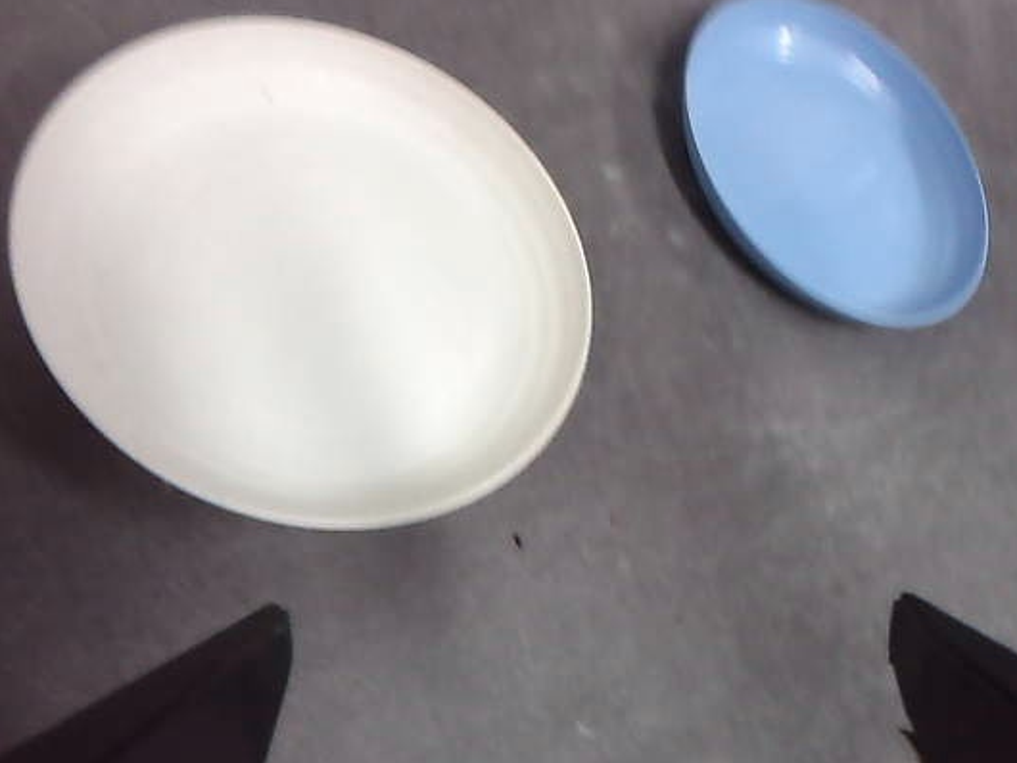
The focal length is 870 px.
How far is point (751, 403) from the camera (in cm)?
41.2
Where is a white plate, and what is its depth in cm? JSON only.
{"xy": [300, 271], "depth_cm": 33.4}
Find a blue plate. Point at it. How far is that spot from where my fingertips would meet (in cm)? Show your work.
Where the fingertips would meet: pixel (600, 624), depth ≈ 12.3 cm
Blue plate: pixel (833, 160), depth ≈ 49.8 cm
Ahead = object depth - fingertip depth = 49.8 - 12.3 = 37.5 cm
Right of the fingertips ≈ 13.5 cm
Down from the fingertips ≈ -17.5 cm
Total distance = √(ahead² + right² + down²) = √(37.5² + 13.5² + (-17.5)²) = 43.5 cm
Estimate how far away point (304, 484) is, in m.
0.30
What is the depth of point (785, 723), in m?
0.36
